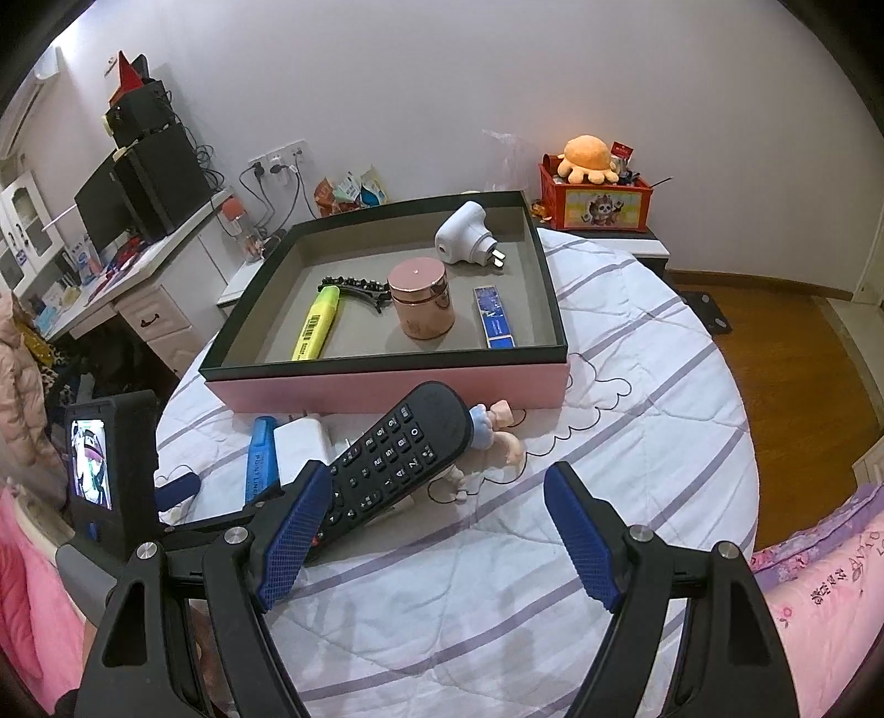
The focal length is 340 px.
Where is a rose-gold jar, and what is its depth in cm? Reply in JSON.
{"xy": [422, 301], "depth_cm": 24.9}
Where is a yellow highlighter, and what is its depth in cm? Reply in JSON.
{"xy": [317, 326], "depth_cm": 29.7}
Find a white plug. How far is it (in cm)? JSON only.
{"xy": [467, 235], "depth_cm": 30.6}
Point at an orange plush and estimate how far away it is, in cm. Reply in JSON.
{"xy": [587, 157], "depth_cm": 75.9}
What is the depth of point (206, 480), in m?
0.234
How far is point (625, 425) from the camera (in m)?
0.204
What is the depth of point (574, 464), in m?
0.196
